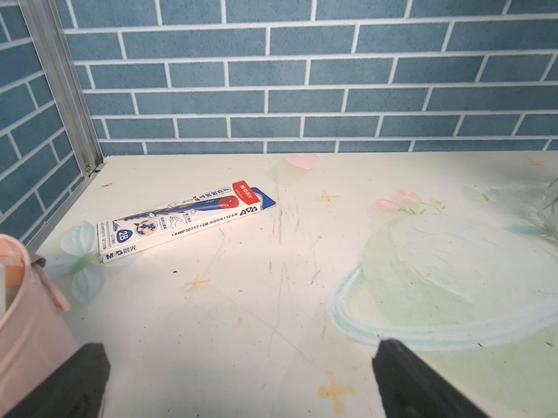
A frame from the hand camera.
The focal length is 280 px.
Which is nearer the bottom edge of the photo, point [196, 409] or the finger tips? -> Point [196, 409].
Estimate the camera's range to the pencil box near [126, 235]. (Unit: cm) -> 30.4 centimetres.
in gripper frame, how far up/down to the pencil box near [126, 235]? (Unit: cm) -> Down: 9.5 centimetres.
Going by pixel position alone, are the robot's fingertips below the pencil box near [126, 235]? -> Yes.
